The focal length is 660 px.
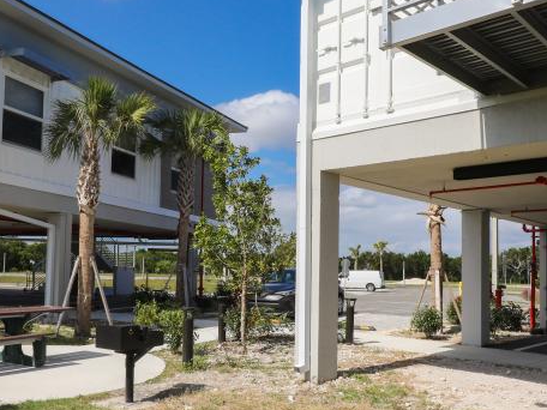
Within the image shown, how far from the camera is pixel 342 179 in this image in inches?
416

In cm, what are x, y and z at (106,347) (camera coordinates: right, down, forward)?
(-199, 167, 810)

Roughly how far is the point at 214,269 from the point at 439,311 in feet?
21.2

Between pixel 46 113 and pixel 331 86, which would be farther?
pixel 46 113

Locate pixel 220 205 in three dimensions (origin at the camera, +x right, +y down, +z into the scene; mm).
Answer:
(-1034, -7, 12945)

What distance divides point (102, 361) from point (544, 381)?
713 centimetres

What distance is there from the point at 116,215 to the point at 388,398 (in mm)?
15274

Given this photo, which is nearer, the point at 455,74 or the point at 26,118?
the point at 455,74

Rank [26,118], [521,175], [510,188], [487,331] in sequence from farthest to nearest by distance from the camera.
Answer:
[26,118]
[487,331]
[510,188]
[521,175]

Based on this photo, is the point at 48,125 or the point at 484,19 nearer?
the point at 484,19

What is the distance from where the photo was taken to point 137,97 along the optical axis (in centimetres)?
1643

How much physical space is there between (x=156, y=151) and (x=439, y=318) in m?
11.5

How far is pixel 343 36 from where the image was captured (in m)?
9.71

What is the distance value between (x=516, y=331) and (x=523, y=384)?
7.78 m

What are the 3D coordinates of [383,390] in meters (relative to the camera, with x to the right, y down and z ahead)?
(1.51, 2.51, 9.31)

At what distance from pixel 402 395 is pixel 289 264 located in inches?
173

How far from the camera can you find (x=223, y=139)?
1317cm

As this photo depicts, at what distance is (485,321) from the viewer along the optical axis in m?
14.2

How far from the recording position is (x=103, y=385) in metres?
9.50

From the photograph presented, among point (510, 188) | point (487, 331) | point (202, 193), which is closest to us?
point (510, 188)

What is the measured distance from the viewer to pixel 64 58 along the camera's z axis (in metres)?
19.7

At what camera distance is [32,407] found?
8027mm

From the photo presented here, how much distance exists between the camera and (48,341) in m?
14.1
